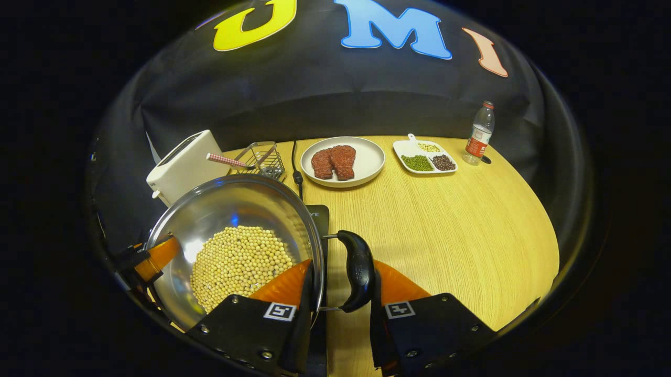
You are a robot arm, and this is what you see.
- more distant: the pot located at [236, 209] or the point at [238, 297]: The pot located at [236, 209]
- more distant: the point at [373, 169] or the point at [299, 243]: The point at [373, 169]
- more distant: the point at [373, 286] or the point at [302, 134]: The point at [302, 134]
- the point at [244, 106] distance from viewpoint: 0.42 m
- real distance the pot located at [236, 209] to the point at [302, 134]: 0.39 m
- the point at [333, 142]–the point at [244, 106] distance: 0.33 m
- distance from camera to the point at [333, 142]: 0.46 m
